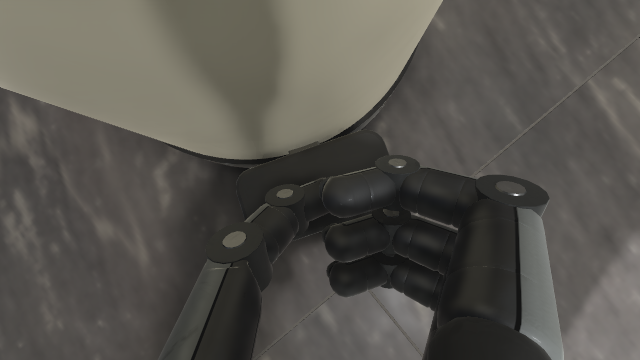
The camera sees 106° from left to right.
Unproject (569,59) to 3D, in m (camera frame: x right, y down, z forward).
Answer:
(0.193, -0.093, 0.186)

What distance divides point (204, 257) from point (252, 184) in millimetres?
86

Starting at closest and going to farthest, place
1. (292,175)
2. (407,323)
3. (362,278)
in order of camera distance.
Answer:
(362,278), (292,175), (407,323)

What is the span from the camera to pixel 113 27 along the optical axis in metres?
0.038

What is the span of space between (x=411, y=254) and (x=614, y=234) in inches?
7.85

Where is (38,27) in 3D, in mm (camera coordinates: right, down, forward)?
(-43, -23, 37)

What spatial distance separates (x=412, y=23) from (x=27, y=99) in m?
0.298

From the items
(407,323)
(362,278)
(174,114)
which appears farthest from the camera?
(407,323)

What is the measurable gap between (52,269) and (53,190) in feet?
0.203

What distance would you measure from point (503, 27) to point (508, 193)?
197mm

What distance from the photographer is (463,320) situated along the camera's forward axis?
1.62 inches

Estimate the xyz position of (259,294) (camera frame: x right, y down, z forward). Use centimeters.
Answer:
(-2.0, 3.7, 7.9)

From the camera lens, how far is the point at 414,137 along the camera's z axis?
0.611ft

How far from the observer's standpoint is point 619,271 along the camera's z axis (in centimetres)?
17.5

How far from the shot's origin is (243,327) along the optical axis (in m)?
0.066

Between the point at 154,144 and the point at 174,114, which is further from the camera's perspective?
the point at 154,144

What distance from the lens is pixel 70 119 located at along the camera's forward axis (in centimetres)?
19.7

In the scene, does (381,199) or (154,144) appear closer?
(381,199)

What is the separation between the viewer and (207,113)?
3.00 inches

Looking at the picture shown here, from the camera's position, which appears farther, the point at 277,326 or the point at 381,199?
the point at 277,326

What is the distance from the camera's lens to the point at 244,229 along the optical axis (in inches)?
3.74

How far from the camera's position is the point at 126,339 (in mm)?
183

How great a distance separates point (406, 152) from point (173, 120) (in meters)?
0.157
